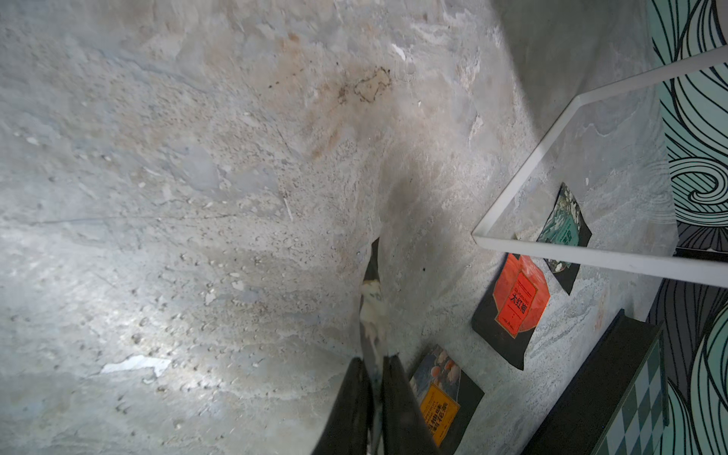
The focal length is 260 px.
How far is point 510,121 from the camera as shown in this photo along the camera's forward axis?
0.22 meters

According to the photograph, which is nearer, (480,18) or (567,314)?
(480,18)

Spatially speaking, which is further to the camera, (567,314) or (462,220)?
(567,314)

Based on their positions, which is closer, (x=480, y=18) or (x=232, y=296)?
(x=232, y=296)

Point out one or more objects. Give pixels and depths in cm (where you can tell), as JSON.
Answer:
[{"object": "tea bag", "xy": [371, 308]}, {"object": "red bag", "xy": [515, 303], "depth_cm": 23.7}, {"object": "orange bag", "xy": [441, 402], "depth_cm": 19.8}]

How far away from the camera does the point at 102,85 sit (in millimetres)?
99

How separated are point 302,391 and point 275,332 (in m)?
0.04

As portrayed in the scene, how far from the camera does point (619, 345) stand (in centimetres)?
33.1

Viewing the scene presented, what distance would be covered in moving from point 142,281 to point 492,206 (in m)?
0.23

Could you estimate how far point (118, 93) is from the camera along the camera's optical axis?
101 mm

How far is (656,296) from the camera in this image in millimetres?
454

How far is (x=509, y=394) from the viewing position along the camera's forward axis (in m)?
0.26

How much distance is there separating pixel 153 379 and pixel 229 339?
0.105ft

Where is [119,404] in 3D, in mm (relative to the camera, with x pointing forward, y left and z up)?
(109, 108, -72)

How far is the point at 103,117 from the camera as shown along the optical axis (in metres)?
0.10

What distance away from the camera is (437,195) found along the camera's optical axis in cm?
18.8

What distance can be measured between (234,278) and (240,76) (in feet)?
0.30

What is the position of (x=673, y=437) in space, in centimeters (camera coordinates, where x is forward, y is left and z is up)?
(40.0, -47.5, -31.3)
